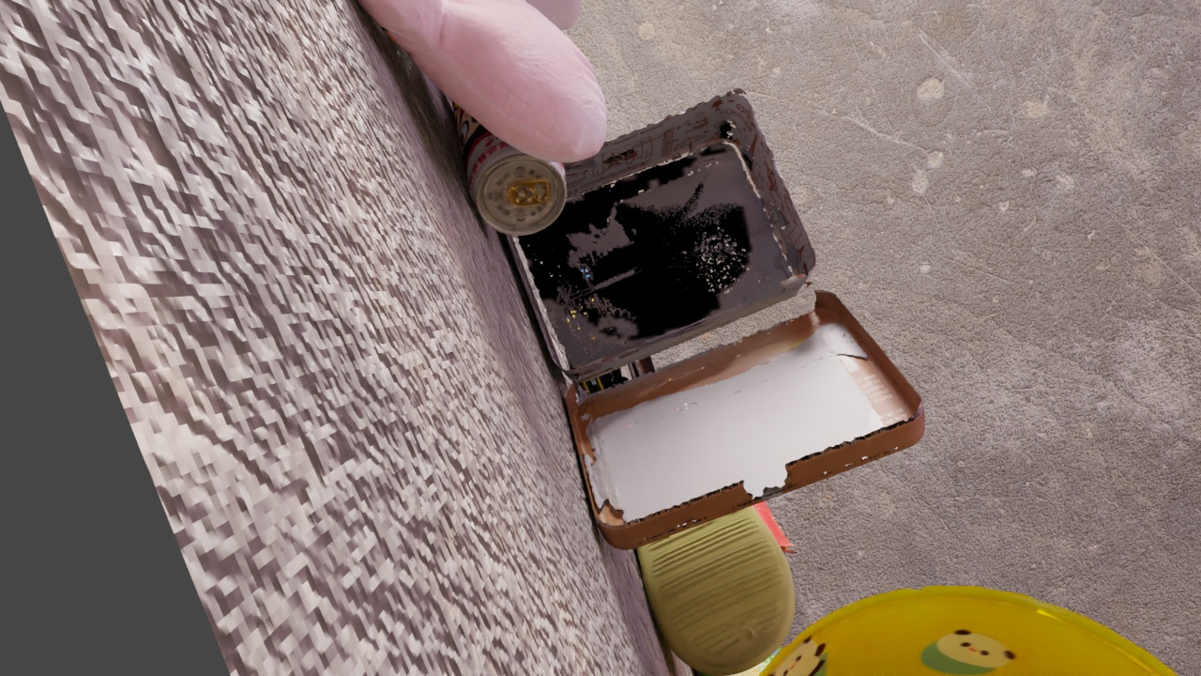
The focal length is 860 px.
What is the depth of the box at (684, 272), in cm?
52.3
